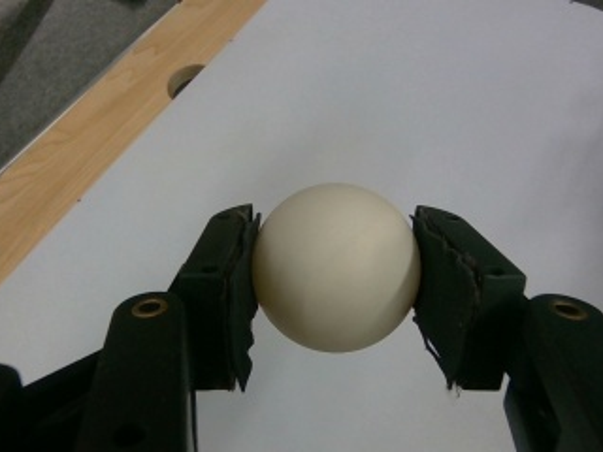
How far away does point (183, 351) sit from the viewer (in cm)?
6.2

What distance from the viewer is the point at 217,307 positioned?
7.6 centimetres

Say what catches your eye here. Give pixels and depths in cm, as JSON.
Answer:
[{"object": "cream ball", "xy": [334, 266], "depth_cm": 8.7}]

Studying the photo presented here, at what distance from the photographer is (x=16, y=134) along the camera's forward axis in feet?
3.76

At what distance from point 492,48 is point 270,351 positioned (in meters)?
0.33

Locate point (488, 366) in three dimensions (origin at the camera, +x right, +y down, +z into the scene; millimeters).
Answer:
(36, 27, 80)

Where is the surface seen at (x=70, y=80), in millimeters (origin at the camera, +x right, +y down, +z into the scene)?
(-697, -441, 1217)

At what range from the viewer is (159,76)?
0.40m

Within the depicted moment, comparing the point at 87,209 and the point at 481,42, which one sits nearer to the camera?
the point at 87,209

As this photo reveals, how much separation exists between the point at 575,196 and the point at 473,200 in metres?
0.08

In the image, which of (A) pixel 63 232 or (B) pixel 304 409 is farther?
(A) pixel 63 232

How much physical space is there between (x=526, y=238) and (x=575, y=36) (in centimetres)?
21.2

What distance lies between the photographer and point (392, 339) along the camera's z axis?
27.2 cm

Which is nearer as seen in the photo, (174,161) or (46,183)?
(174,161)

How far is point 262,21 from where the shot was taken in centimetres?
39.3

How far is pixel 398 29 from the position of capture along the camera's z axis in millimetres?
383

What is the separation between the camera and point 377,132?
1.107ft

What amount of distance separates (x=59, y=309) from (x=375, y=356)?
8.83 inches
